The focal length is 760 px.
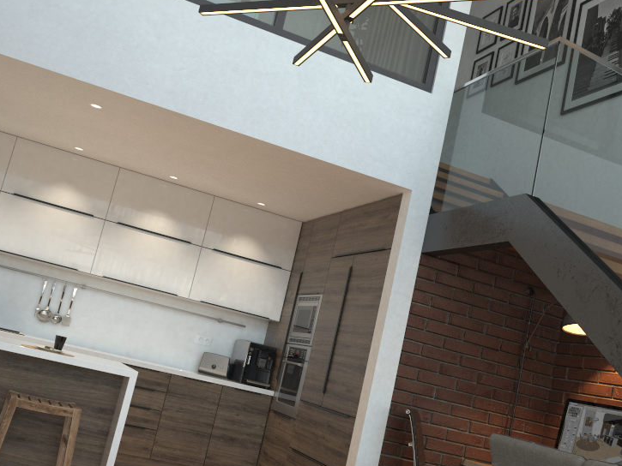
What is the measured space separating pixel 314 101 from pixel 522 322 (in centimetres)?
212

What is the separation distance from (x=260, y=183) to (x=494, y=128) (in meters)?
1.95

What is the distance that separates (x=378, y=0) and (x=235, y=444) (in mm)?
4974

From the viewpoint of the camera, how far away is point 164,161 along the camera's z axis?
592cm

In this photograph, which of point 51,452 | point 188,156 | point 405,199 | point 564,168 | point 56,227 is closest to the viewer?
point 564,168

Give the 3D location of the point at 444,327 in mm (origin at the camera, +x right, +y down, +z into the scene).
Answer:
(896, 635, 5122)

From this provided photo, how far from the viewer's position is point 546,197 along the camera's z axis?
4073 millimetres

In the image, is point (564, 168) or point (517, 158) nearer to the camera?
point (564, 168)

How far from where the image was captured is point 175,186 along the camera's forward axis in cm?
665

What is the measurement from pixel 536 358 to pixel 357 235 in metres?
1.55

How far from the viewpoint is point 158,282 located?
652 cm

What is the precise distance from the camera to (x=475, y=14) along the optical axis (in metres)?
8.02

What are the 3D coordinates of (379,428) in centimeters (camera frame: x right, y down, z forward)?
(44, 125, 488)

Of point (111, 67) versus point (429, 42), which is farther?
point (111, 67)

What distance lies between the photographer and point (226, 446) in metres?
6.34

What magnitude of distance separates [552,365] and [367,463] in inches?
61.8

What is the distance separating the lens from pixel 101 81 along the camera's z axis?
444cm

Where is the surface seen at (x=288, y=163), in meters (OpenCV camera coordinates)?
(-0.15, -0.47, 5.16)

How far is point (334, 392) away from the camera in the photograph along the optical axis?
539cm

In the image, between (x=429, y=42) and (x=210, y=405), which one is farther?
(x=210, y=405)

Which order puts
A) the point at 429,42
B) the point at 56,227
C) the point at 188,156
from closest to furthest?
the point at 429,42 → the point at 188,156 → the point at 56,227

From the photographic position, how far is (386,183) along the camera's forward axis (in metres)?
5.11

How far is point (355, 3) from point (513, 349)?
3758 mm
